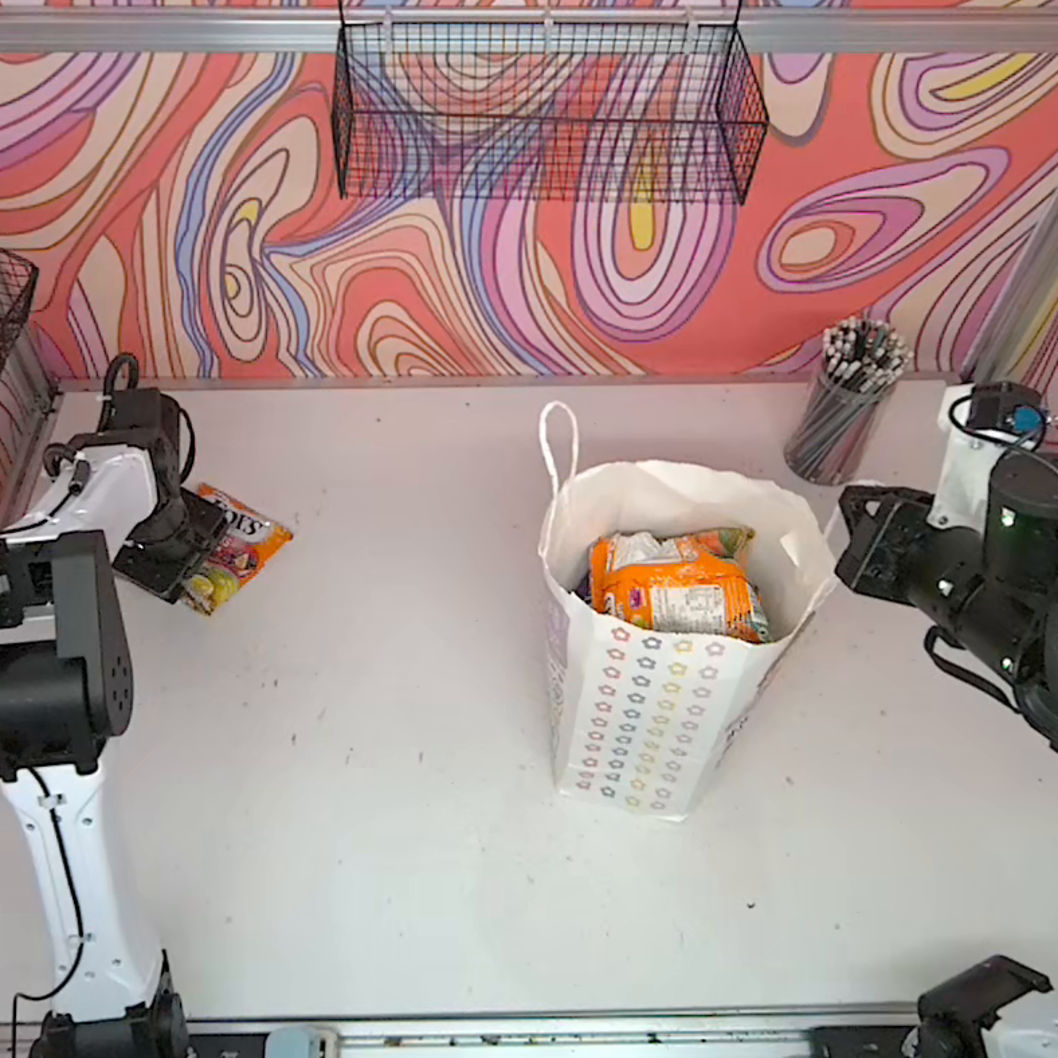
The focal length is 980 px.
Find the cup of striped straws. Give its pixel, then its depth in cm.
(865, 359), 101.6 cm
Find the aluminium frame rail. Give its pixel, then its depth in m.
(375, 30), 0.902 m
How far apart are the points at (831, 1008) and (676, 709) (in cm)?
30.7
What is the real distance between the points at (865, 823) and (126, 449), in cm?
71.5
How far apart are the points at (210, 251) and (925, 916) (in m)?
0.98
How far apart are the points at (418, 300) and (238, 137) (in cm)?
28.1
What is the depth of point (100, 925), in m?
0.62
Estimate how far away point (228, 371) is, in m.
1.27
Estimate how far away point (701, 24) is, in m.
0.90
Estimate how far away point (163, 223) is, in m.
1.11
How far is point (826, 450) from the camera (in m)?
1.11
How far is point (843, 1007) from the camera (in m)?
0.80
